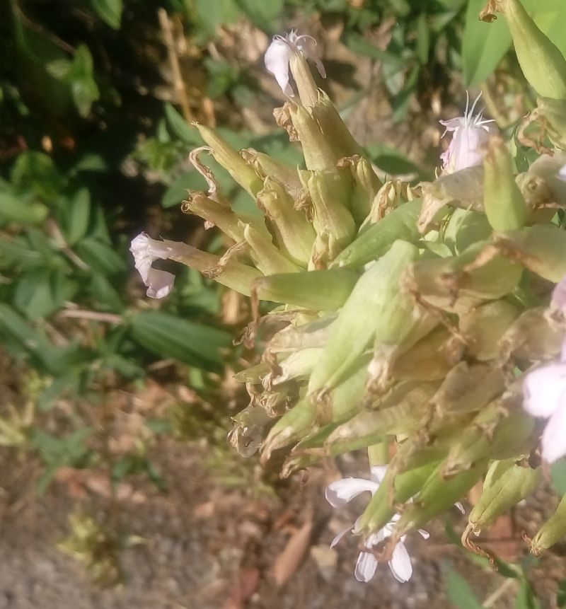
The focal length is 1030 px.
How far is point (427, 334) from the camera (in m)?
0.143
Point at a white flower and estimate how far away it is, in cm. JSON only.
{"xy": [367, 557], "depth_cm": 17.9}
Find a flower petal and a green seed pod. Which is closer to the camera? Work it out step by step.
Flower petal: at (145, 262), depth ~ 16.2 cm
Green seed pod: at (368, 317), depth ~ 14.1 cm
Comparison: 14.1 < 16.2
Answer: green seed pod
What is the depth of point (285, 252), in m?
0.159
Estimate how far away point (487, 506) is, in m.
0.160
